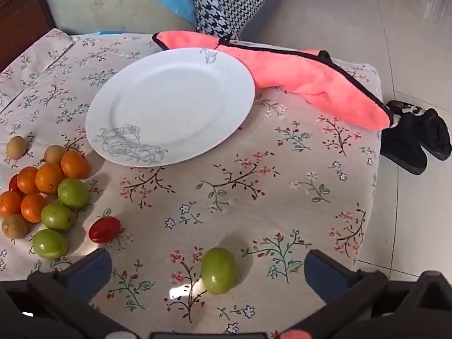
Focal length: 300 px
1. If the camera swivels sideways, in which direction, left or right, is the pink towel at (323, 85) lost before it is ever centred?
left
2. Suppose the pink towel at (323, 85) and a cup placed at the exact middle of the image trade positions. Which way does the cup travel, left or right?
right
